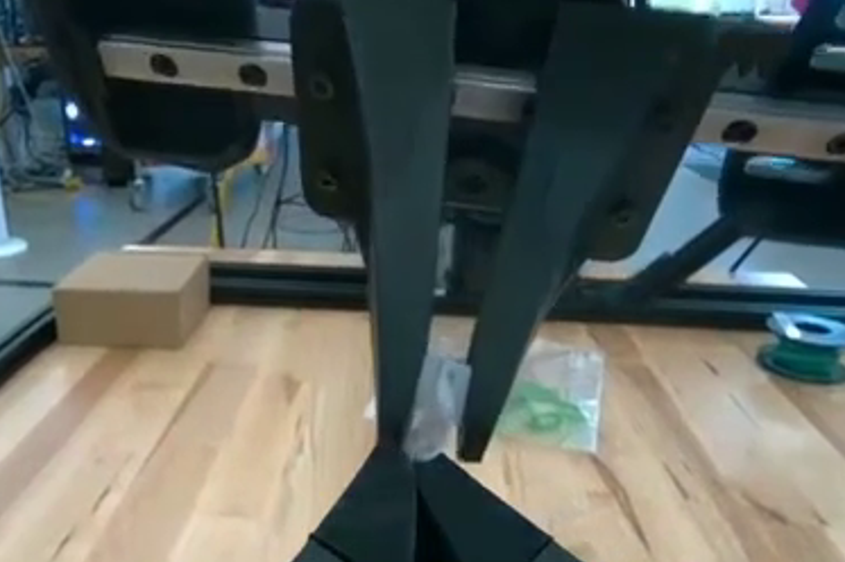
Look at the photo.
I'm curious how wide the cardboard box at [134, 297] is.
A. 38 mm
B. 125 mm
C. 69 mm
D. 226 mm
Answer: B. 125 mm
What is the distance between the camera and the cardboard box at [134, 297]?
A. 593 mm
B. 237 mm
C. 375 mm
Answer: A. 593 mm
